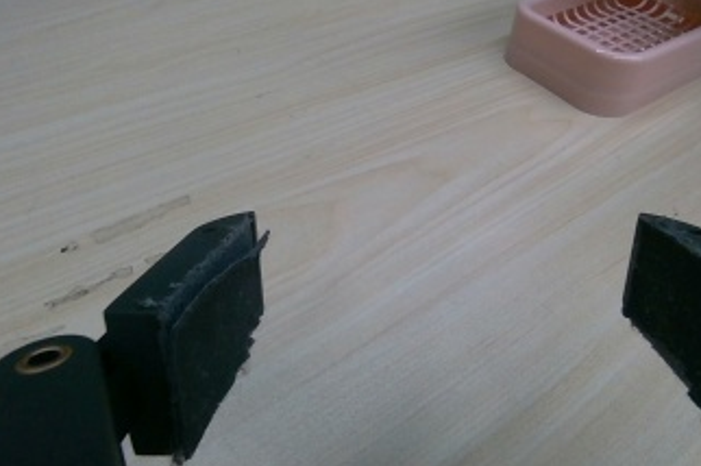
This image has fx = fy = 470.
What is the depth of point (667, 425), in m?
0.146
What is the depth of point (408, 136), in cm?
23.8
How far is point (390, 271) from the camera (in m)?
0.182
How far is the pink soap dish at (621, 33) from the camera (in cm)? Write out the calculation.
True size ≈ 11.2 cm
Edge pixels: (521, 4), (700, 73)
Size in the image = √((700 − 521)² + (73 − 4)²) = 192 px
Depth = focal length × true size ÷ size in the image = 470 × 11.2 ÷ 192 = 27.4 cm
